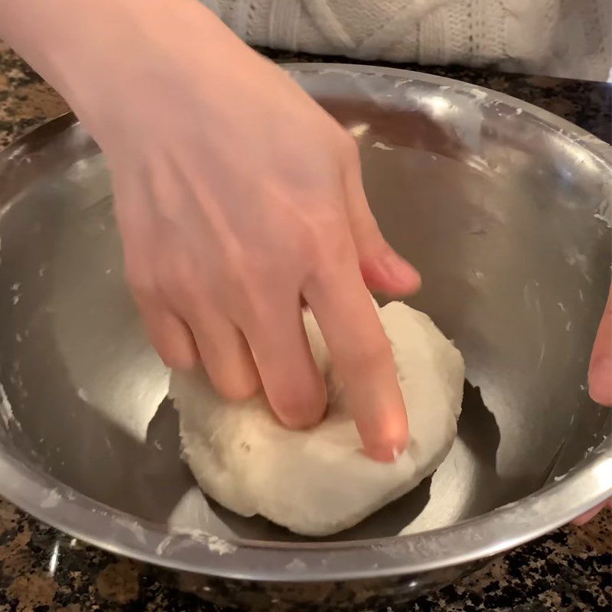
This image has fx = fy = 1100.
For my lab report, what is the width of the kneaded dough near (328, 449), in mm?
Just about 135 millimeters.

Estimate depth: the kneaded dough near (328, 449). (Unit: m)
Approximately 0.511 meters.

